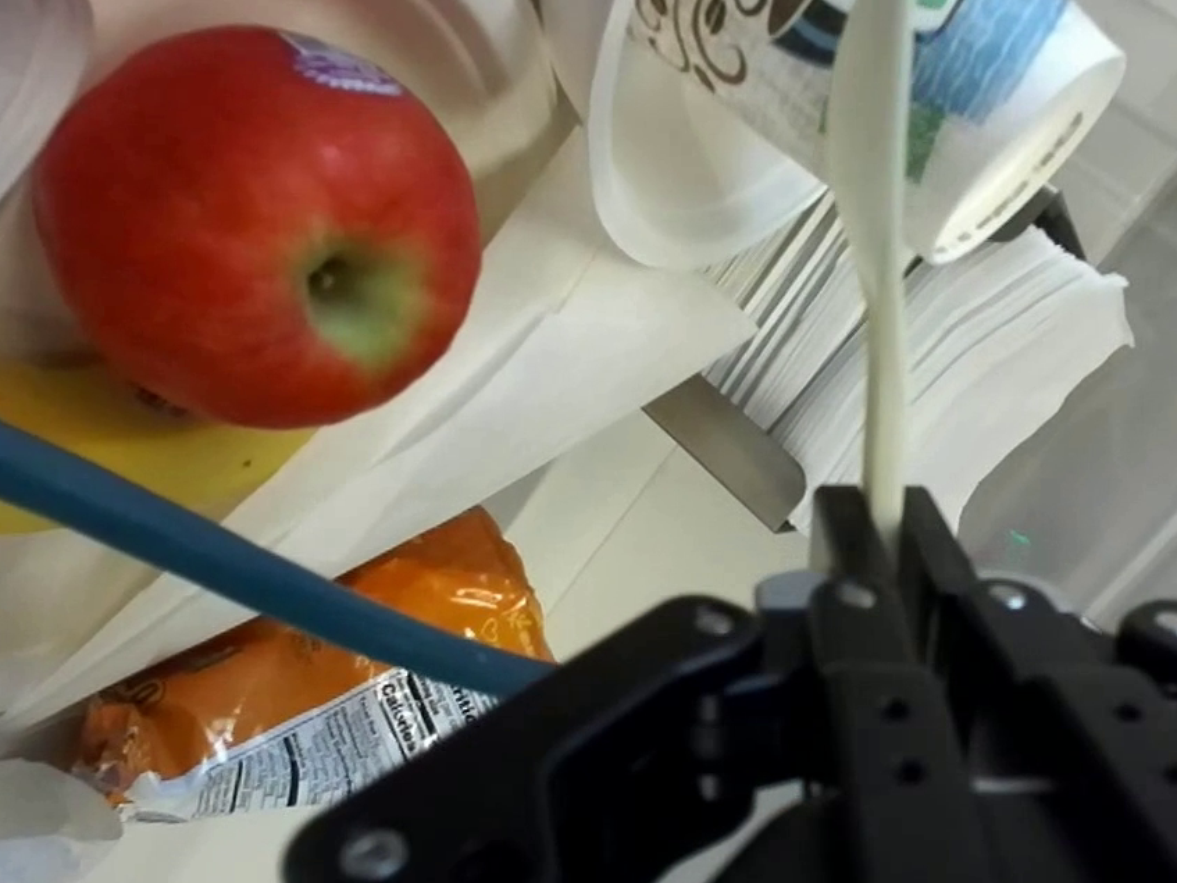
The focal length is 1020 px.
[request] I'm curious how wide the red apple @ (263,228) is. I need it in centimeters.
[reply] Roughly 7.1 cm
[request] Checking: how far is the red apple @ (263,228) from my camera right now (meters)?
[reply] Roughly 0.164 m
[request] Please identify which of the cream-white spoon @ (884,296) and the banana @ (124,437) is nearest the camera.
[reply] The cream-white spoon
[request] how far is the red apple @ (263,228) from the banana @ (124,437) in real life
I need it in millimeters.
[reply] Roughly 76 mm
